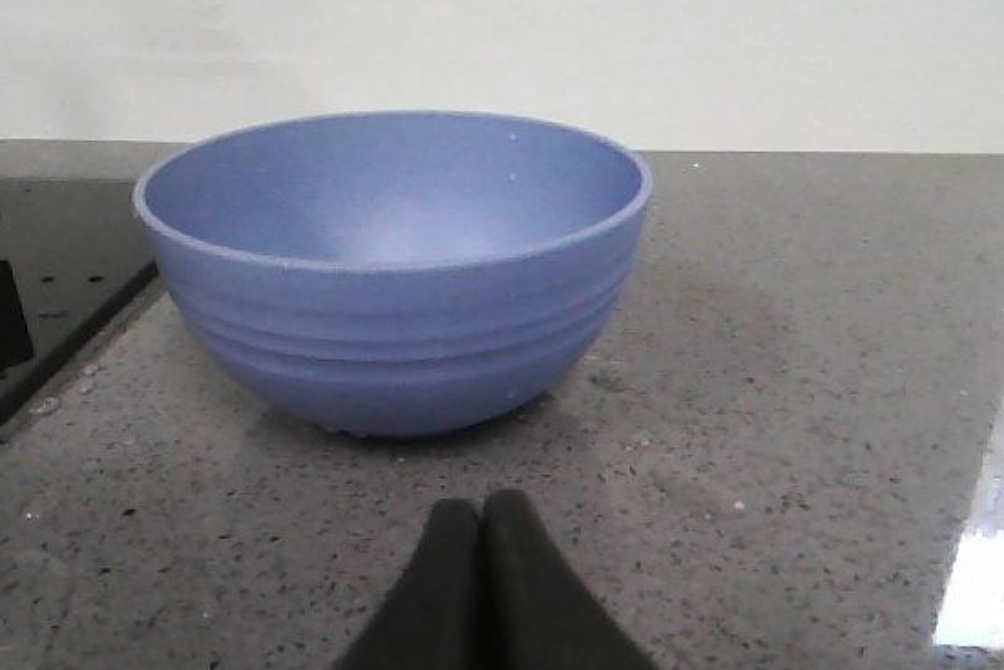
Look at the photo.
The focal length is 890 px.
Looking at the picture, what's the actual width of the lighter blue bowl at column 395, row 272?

12 cm.

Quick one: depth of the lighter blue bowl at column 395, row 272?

20 cm.

